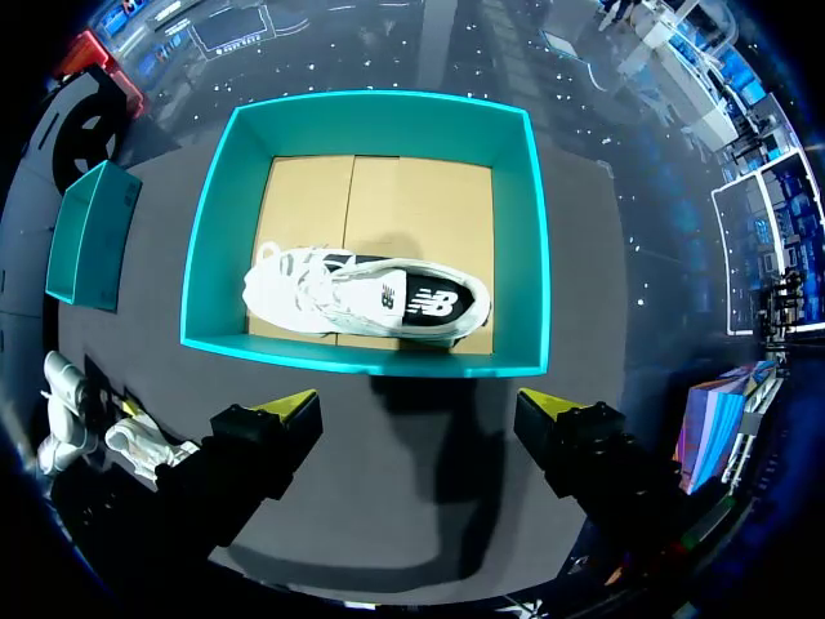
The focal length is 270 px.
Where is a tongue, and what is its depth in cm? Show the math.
Position in the image: (374, 297)
Edges: (340, 297), (405, 297)
Span in pixels = 405 - 340 = 65 px
Real span ~ 6.6 cm
Distance from the camera = focal length * real span / span in pixels = 270 * 6.6 / 65 = 27.4 cm
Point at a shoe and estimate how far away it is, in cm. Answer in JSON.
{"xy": [313, 290], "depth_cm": 27.2}
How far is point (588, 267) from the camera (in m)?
0.395
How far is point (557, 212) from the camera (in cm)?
40.0
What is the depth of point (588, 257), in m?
0.397
